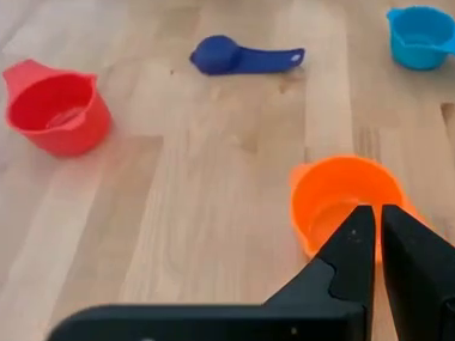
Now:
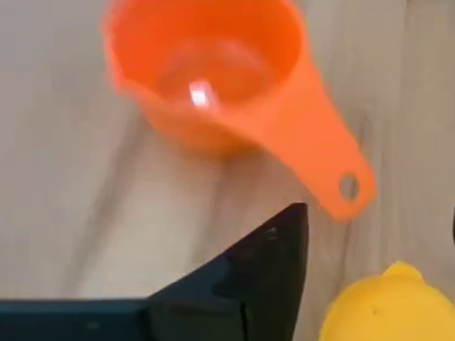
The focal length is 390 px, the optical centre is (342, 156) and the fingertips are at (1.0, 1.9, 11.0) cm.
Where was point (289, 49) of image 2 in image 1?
[389, 193]
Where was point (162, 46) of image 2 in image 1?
[312, 206]
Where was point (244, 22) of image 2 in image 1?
[356, 183]
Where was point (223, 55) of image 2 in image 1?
[345, 202]
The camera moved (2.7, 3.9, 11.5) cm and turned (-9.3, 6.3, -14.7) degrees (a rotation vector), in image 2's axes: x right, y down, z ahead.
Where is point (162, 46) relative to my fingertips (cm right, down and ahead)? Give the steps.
Same point in image 1: (312, 206)
Lens distortion: small
Corrected for the turn = (312, 206) rotated by (9.3, -6.3, 14.7) degrees = (265, 128)
Parallax in x = 265 - 162 = 103 px
Pixels from centre = 265 - 342 = -77 px
Depth = (focal length × move right - pixels from centre × move ahead) / parallax = (390 × 2.7 - (-77) × 11.5) / 103 = (1053 - (-885.5)) / 103 = 1938.5 / 103 = 18.8 cm
Right of the camera ≈ -8.8 cm
Down from the camera ≈ -5.4 cm
From the fingertips = (right, down, depth) - fingertips = (-8.8, -5.4, 18.8) - (1.0, 1.9, 11.0) = (-9.8, -7.3, 7.8) cm
If I closed now, would that point be between the fingertips? no
